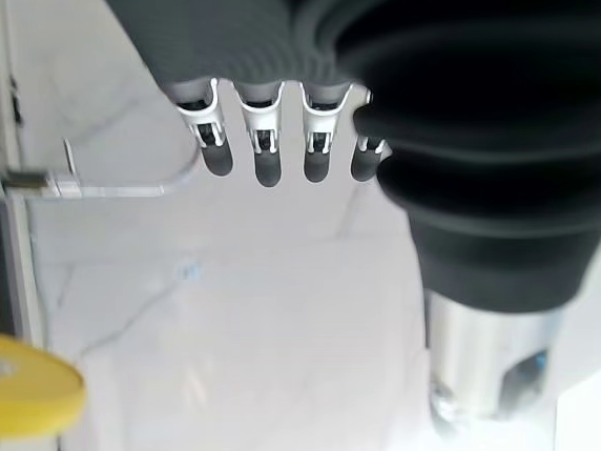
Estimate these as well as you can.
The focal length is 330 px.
Question: Point (311, 427): how much farther than point (123, 319)?
Answer: 0.175 metres

Question: Is point (212, 296) less than 0.3 metres out from the lens? (yes/no)
Answer: no

Question: Point (380, 348) and point (27, 42): which one is nearer to the camera?
Answer: point (27, 42)

Question: So how far away from us is point (326, 270) in this picture?
Answer: 0.842 metres

Question: What's the camera depth reading for point (491, 24)?
Answer: 0.045 metres

Question: Kindly provide the distance between point (311, 427) and point (380, 348).
Answer: 0.287 metres

